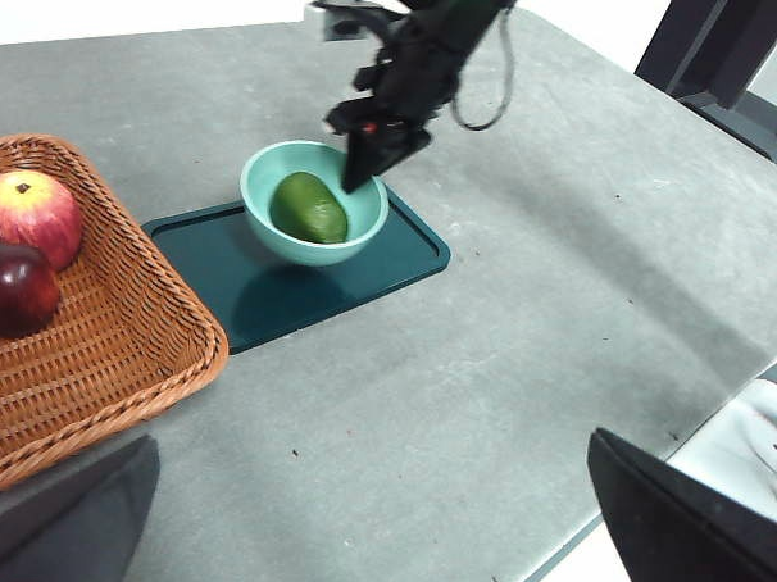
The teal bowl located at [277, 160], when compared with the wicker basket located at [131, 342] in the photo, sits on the right.
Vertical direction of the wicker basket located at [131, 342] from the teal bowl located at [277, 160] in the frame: down
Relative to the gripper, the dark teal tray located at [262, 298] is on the left.
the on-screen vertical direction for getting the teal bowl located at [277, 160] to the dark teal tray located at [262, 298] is down
